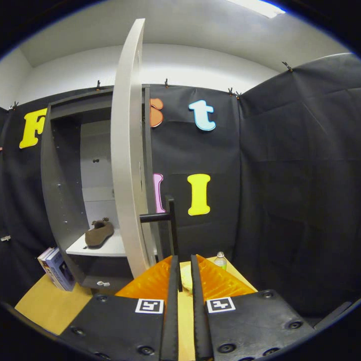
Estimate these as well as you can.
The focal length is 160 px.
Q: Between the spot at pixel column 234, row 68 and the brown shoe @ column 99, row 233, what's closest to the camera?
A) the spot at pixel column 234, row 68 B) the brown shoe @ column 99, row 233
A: B) the brown shoe @ column 99, row 233
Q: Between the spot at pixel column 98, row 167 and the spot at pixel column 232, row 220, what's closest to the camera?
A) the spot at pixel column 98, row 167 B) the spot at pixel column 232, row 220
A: A) the spot at pixel column 98, row 167
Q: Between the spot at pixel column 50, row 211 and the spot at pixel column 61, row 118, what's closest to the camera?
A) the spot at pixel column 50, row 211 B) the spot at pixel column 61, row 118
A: A) the spot at pixel column 50, row 211
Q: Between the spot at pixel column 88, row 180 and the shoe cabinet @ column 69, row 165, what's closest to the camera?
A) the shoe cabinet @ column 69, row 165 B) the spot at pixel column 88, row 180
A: A) the shoe cabinet @ column 69, row 165
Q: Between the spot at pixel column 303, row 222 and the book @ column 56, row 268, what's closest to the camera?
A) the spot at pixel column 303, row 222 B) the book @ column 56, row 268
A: B) the book @ column 56, row 268
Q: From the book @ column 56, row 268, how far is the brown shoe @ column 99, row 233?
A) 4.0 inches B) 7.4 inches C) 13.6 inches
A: C) 13.6 inches
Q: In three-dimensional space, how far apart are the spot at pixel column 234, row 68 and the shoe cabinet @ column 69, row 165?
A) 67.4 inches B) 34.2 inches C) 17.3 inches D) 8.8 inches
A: A) 67.4 inches
